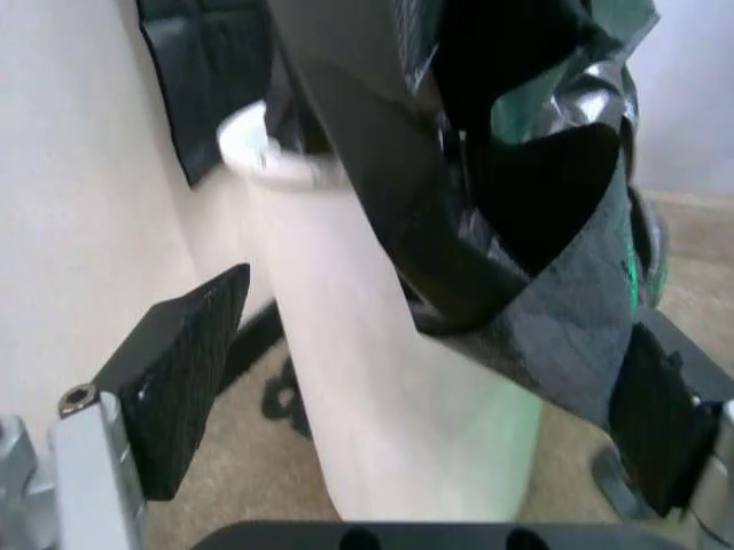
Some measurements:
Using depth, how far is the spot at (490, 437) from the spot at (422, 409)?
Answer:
Roughly 5.1 cm.
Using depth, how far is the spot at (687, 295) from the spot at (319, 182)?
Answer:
Roughly 57.5 cm.
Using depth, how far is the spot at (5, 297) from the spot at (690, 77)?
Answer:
Roughly 93.8 cm.
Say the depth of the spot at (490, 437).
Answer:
Roughly 23.1 cm.
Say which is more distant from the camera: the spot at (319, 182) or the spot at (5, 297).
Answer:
The spot at (5, 297).
